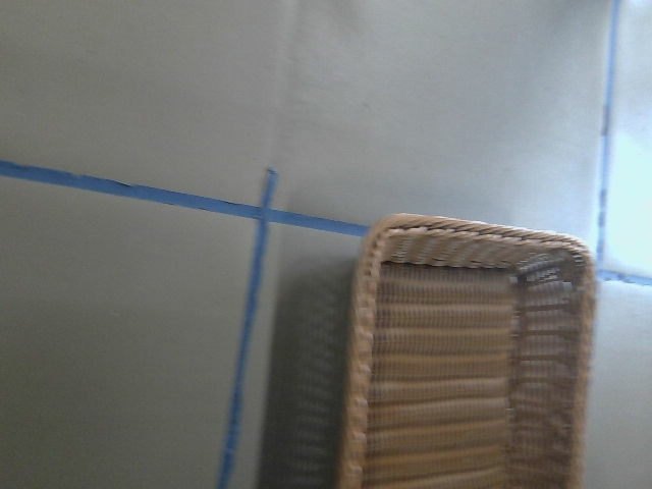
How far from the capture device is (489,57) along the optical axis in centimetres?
47.8

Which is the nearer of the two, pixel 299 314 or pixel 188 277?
pixel 188 277

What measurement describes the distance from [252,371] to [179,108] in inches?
7.92

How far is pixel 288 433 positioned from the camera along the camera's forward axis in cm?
36.5

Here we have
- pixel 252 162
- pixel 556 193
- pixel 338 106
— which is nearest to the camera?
pixel 252 162

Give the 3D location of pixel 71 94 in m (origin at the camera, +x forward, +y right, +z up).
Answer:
(0.316, -0.170, 0.102)

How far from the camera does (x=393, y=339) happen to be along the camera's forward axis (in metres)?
0.406

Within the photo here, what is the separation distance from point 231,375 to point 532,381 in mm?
287

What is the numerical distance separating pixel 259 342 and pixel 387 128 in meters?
0.216

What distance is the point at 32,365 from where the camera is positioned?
302 mm

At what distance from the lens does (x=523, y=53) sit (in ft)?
1.635

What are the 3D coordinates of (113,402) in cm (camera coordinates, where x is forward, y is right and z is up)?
(32.1, -14.4, -10.5)

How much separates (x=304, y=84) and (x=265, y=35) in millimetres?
47

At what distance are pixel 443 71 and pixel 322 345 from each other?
281mm

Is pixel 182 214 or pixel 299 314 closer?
pixel 182 214

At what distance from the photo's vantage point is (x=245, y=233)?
1.184ft

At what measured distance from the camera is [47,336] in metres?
0.306

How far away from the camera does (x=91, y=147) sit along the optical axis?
12.60 inches

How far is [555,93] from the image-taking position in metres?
0.518

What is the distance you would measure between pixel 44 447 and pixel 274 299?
17.8cm

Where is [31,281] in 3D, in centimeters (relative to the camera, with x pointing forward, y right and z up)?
(30.3, -18.9, -2.2)

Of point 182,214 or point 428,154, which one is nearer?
point 182,214

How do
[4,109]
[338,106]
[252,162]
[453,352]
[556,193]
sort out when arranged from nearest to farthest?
[4,109] < [252,162] < [338,106] < [453,352] < [556,193]
